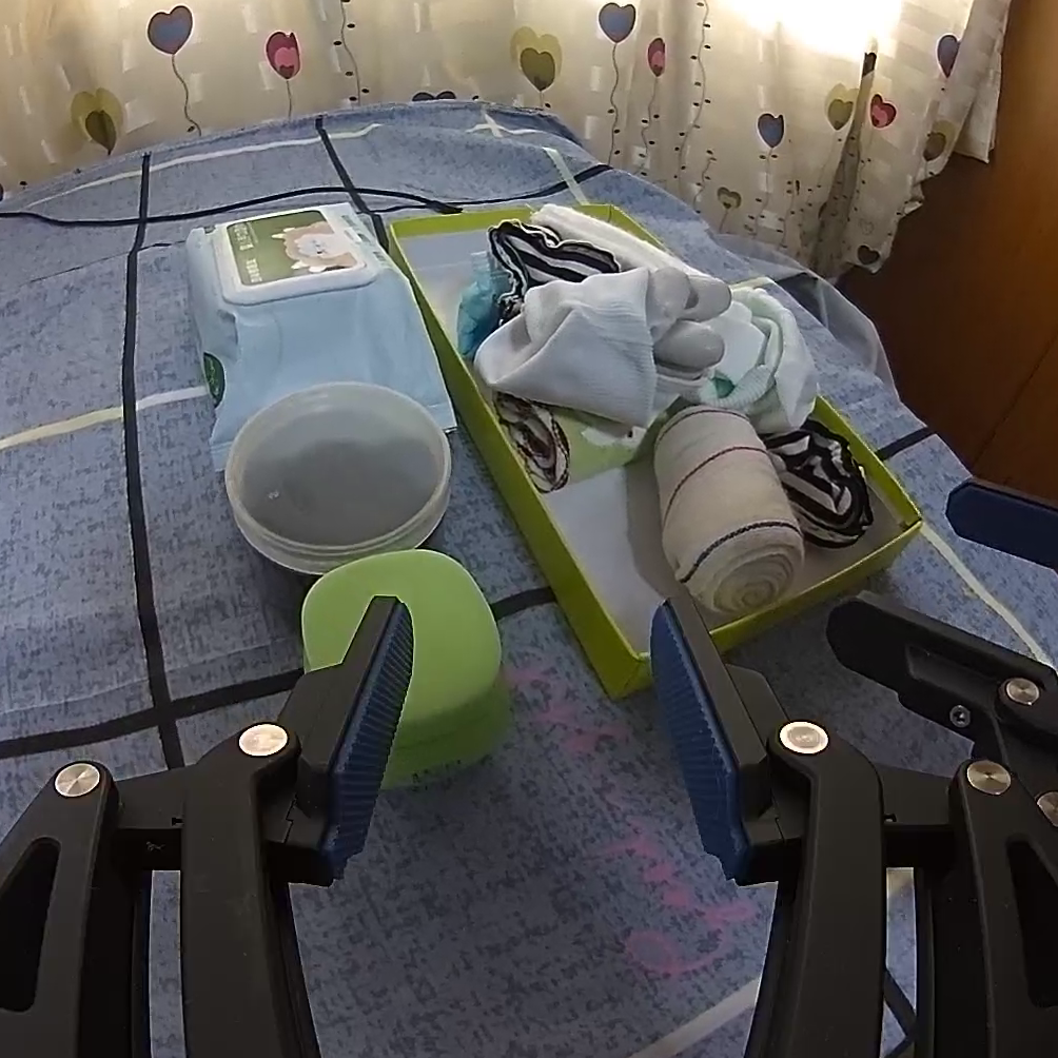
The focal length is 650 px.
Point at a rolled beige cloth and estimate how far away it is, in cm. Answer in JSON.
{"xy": [726, 524], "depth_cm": 20.4}
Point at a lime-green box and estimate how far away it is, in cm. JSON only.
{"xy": [900, 529], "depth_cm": 24.6}
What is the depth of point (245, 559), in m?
0.224
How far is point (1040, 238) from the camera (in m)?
0.684
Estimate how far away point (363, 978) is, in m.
0.131
